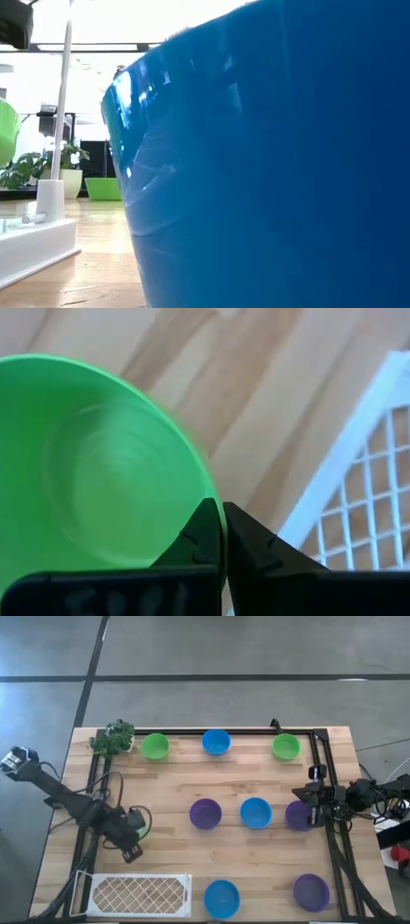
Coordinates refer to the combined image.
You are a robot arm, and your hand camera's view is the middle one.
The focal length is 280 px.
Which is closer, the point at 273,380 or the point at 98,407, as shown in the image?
the point at 98,407

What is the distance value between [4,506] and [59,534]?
0.093 ft

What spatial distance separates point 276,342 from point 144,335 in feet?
0.314

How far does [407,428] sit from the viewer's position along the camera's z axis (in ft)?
0.765

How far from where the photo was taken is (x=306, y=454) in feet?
0.733

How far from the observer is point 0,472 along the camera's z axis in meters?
0.121

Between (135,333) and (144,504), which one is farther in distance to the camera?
(135,333)

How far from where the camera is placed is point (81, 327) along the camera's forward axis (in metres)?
0.175

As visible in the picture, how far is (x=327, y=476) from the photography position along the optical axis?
0.226 m

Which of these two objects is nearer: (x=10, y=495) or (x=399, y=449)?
(x=10, y=495)

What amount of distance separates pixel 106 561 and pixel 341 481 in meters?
0.179

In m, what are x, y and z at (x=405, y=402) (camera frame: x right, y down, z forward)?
(0.159, -0.047, 0.222)

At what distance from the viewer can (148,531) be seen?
14.0 centimetres

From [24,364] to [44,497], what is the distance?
0.072m

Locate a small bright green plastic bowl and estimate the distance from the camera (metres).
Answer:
(59, 471), 0.137 metres

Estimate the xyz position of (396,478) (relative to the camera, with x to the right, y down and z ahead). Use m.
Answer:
(0.160, 0.014, 0.234)

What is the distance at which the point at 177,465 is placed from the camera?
0.130m

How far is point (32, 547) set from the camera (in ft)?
0.419
